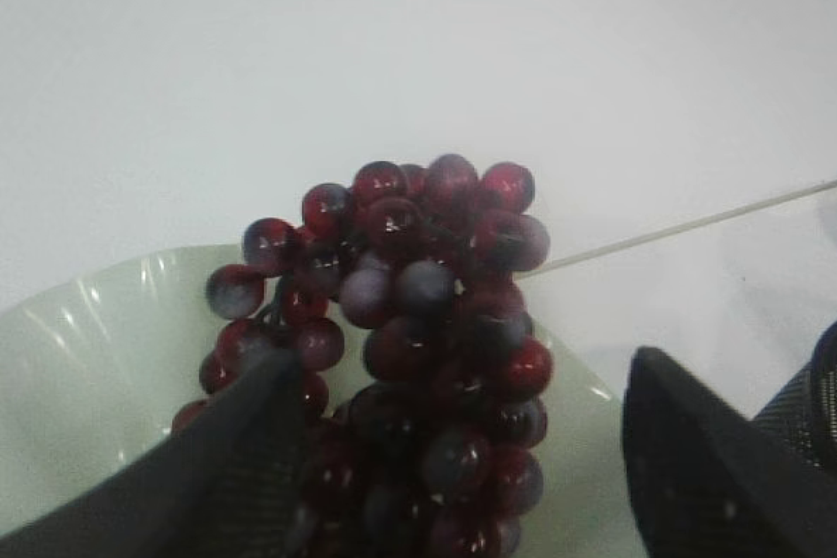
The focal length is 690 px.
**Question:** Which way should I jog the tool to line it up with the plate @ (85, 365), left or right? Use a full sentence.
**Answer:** In this image, the plate @ (85, 365) sits on the gripper's left.

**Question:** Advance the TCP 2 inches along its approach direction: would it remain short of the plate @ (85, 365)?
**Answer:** Yes

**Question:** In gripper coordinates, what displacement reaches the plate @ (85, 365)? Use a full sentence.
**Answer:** In the end effector's own frame, reaching the plate @ (85, 365) takes a move of 4.6 inches left, 1.9 inches down and 3.3 inches forward.

